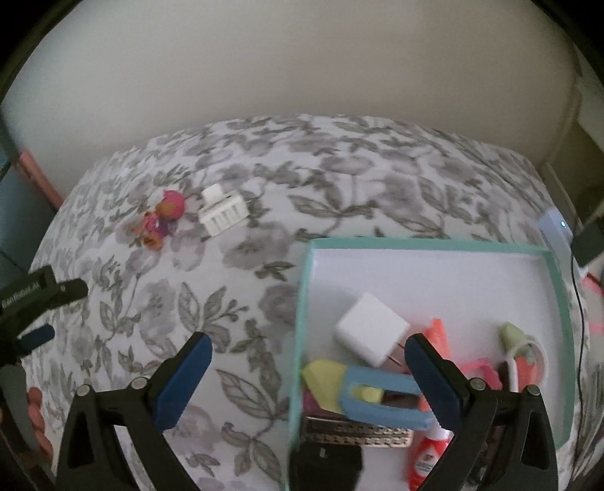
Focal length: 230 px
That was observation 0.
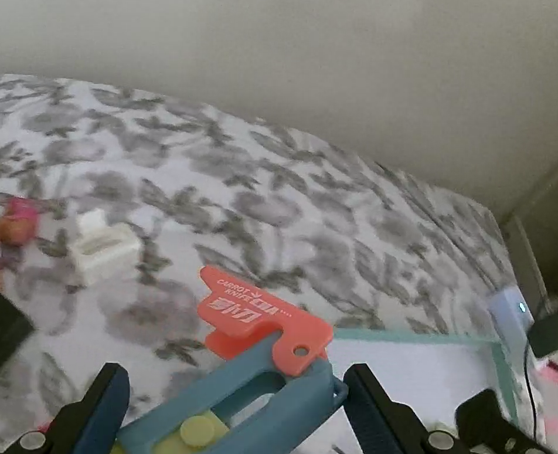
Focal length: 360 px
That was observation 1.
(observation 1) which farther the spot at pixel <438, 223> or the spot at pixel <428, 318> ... the spot at pixel <438, 223>
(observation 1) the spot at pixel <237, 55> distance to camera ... 437 millimetres
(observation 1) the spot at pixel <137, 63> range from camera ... 432 millimetres
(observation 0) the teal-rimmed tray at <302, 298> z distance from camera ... 170 millimetres
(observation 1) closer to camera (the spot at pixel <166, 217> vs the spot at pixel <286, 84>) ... the spot at pixel <166, 217>
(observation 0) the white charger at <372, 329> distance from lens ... 154 millimetres
